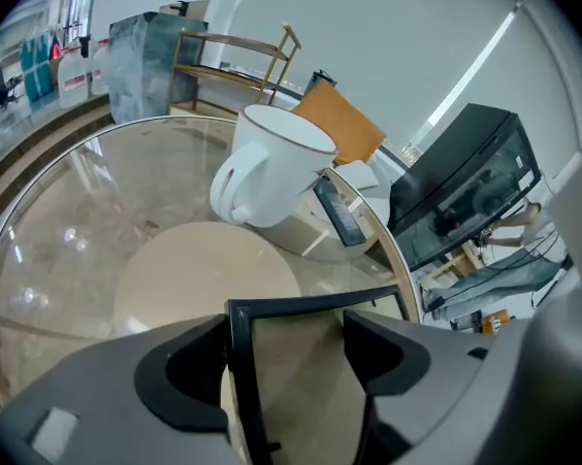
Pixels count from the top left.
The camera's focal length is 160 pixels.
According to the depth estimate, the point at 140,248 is 28.3 cm from the camera.
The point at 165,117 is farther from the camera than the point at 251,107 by 10.3 cm.
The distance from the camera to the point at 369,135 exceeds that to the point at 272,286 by 40.0 cm.
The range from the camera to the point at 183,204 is 33.4 cm.
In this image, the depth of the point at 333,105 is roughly 73.8 cm.
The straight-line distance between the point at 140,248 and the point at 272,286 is 34.5 cm.
